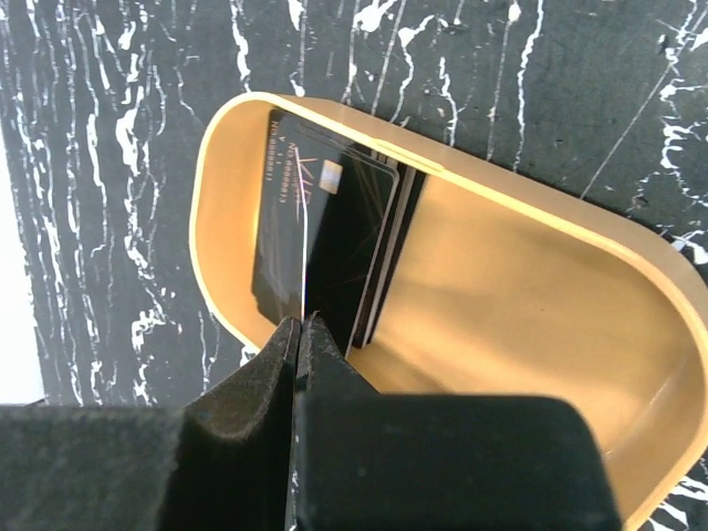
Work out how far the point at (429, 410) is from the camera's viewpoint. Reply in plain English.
By my estimate, the point at (429, 410) is 3.3 centimeters from the camera.

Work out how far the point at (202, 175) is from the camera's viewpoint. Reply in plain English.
By my estimate, the point at (202, 175) is 20.0 centimeters from the camera.

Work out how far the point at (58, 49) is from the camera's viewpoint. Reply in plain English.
By my estimate, the point at (58, 49) is 35.1 centimeters from the camera.

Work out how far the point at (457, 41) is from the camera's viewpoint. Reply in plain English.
By my estimate, the point at (457, 41) is 16.7 centimeters from the camera.

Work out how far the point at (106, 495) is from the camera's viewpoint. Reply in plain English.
By my estimate, the point at (106, 495) is 2.8 centimeters from the camera.

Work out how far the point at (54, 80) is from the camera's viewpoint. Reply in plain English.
By my estimate, the point at (54, 80) is 36.5 centimeters from the camera.

